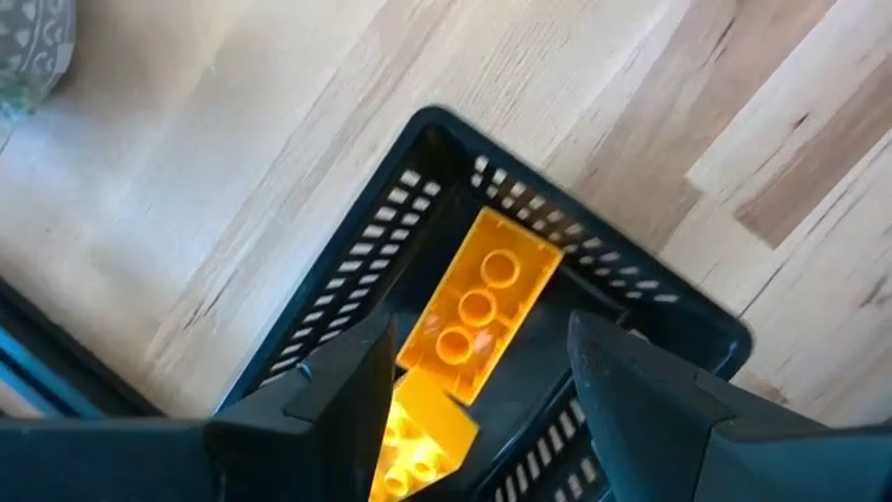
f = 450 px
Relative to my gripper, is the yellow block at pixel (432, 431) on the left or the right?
left

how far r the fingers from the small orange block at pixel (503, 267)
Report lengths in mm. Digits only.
51

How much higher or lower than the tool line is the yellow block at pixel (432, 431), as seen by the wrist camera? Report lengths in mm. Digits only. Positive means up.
-48

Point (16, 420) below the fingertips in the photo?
yes

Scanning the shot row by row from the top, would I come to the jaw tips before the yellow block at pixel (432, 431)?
yes

